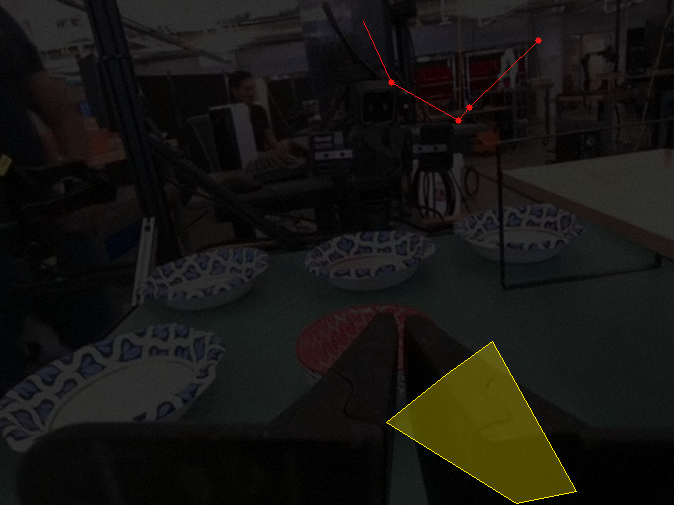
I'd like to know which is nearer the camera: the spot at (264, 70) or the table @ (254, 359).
table @ (254, 359)
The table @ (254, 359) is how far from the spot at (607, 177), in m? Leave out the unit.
0.40
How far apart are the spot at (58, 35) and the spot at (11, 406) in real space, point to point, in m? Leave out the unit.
4.14
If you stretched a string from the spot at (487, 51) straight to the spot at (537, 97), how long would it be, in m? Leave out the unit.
0.59
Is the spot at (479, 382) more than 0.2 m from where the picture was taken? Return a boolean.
false
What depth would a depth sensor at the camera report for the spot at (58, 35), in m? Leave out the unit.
3.61
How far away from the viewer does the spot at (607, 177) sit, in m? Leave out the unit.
0.42
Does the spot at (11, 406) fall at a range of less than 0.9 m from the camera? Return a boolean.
true
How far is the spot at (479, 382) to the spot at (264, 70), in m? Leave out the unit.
4.12
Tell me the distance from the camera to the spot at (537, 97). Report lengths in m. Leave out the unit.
3.87
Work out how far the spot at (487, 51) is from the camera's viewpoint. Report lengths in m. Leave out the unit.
3.94
